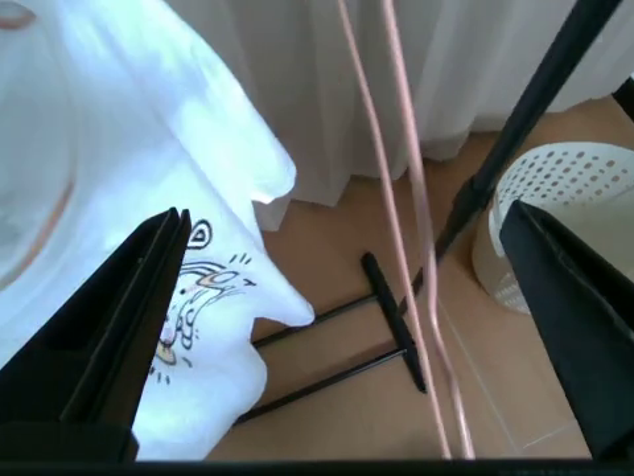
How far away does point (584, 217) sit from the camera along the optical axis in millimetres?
1162

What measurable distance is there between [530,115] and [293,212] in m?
1.046

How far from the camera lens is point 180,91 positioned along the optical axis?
35.7 centimetres

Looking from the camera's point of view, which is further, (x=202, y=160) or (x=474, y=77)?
(x=474, y=77)

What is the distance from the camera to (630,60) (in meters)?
1.224

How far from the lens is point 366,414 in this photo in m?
1.101

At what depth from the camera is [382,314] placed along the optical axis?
1.192 meters

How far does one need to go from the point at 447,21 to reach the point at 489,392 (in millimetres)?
872

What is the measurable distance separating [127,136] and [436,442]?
3.418 ft

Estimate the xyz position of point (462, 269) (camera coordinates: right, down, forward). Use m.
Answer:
(0.411, 0.087, 1.221)

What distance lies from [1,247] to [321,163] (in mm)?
825

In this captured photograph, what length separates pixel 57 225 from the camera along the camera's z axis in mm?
292

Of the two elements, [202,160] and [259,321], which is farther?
[259,321]

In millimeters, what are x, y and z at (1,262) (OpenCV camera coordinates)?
(-195, 15, 263)

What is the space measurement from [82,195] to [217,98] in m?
0.152

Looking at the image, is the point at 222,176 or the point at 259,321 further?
the point at 259,321

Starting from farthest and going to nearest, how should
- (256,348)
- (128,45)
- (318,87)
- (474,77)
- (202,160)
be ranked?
(256,348) > (474,77) > (318,87) > (202,160) > (128,45)

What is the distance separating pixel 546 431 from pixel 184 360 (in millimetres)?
970

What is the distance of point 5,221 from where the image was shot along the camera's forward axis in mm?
260

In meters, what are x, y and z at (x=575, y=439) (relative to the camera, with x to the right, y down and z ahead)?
(0.630, 0.492, 1.049)

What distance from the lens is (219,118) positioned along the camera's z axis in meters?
0.410

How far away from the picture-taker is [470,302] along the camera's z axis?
1186mm

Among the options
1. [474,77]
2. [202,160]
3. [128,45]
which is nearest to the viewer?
[128,45]
